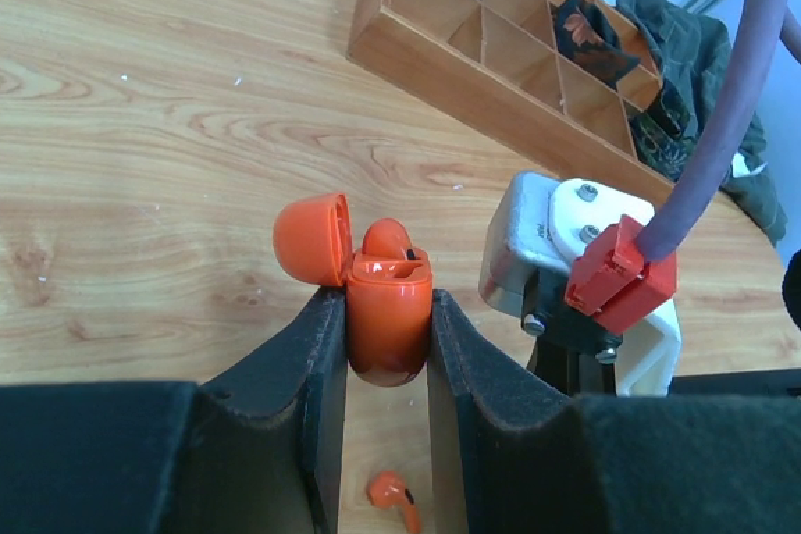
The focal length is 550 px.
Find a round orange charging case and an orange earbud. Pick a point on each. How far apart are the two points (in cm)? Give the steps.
Round orange charging case: at (384, 276), depth ~ 12.6 cm
Orange earbud: at (387, 490), depth ~ 24.8 cm
Difference across the image ~ 10.9 cm
Depth difference = 24.8 - 12.6 = 12.2 cm
Distance = sqrt(difference across the image**2 + depth difference**2) = sqrt(10.9**2 + 12.2**2) = 16.4 cm
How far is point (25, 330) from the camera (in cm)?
20.8
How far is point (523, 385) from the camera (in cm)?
8.2
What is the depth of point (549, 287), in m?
0.136
